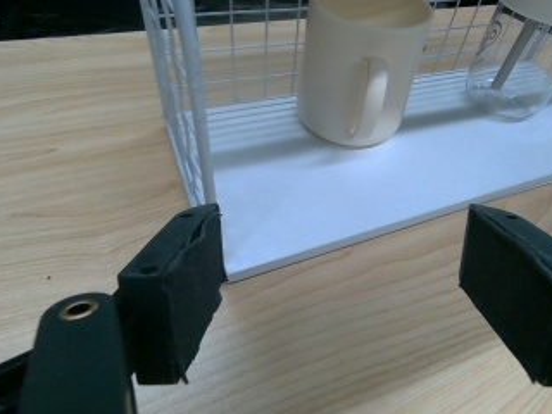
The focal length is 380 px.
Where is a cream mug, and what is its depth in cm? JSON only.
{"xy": [364, 33], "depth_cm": 21.7}
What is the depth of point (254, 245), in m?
0.219
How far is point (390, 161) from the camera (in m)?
0.280
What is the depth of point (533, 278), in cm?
7.4
